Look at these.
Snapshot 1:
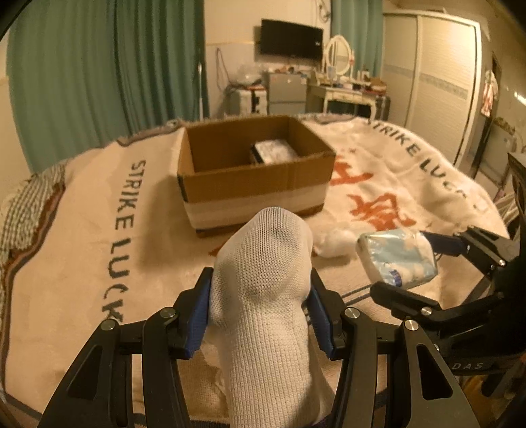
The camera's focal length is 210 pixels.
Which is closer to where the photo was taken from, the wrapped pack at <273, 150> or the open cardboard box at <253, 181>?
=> the open cardboard box
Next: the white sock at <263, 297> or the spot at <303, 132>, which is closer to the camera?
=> the white sock at <263, 297>
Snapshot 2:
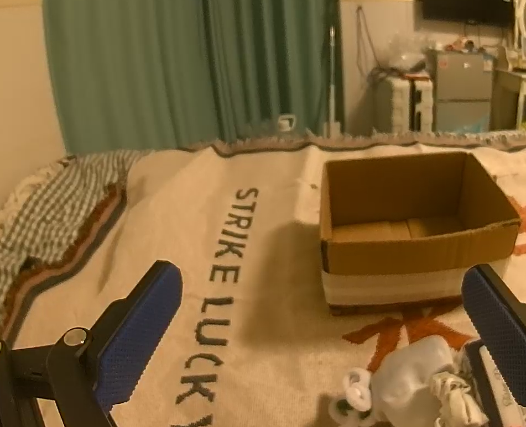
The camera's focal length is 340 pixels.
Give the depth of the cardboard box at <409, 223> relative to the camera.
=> 477 mm
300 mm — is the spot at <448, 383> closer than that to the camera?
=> yes
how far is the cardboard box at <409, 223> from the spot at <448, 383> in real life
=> 320 mm
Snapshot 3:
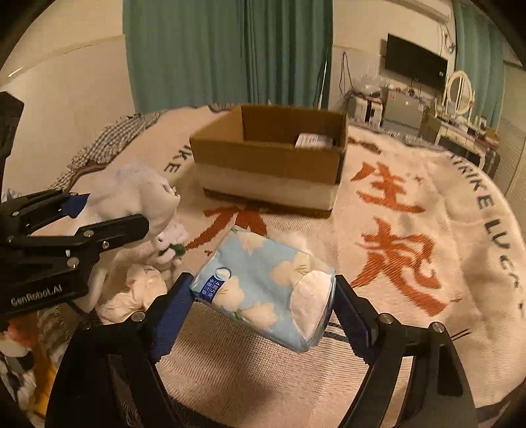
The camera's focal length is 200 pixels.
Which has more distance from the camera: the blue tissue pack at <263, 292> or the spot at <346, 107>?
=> the spot at <346, 107>
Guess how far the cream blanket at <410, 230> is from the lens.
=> 262 mm
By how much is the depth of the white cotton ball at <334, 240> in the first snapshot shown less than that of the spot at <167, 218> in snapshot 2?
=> 283 mm
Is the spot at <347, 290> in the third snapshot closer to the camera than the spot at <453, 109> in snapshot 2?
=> yes
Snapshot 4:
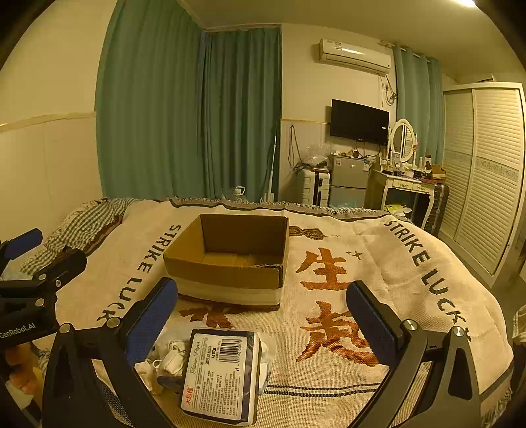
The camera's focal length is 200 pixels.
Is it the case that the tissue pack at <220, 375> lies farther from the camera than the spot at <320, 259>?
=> no
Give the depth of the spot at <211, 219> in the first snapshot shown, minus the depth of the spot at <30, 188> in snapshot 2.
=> -328 mm
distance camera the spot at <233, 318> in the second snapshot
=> 402 mm
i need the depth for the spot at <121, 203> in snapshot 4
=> 784 mm
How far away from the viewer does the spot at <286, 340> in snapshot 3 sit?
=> 83 mm
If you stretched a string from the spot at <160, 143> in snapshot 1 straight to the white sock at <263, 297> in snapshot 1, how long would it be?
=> 575 mm
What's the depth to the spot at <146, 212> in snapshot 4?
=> 650 mm
